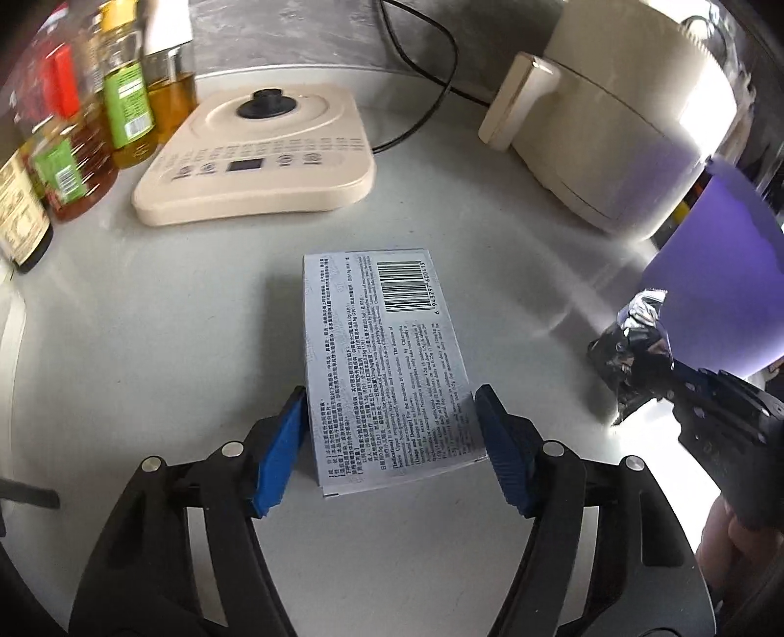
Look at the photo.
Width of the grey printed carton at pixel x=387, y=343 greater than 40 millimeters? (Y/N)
Y.

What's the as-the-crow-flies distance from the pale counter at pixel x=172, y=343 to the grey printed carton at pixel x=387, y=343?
108 millimeters.

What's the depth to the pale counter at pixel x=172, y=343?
122 millimeters.

